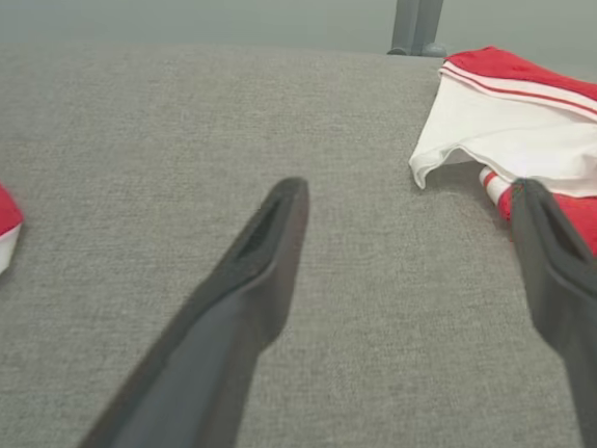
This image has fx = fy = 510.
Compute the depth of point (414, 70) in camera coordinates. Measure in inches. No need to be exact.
approx. 15 inches
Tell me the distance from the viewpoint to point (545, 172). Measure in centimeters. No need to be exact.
approx. 25 centimeters
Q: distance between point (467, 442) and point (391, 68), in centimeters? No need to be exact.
approx. 29 centimeters
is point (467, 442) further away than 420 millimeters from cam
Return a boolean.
false
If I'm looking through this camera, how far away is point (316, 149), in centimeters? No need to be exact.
approx. 29 centimeters
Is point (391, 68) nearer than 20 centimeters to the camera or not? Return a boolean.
false
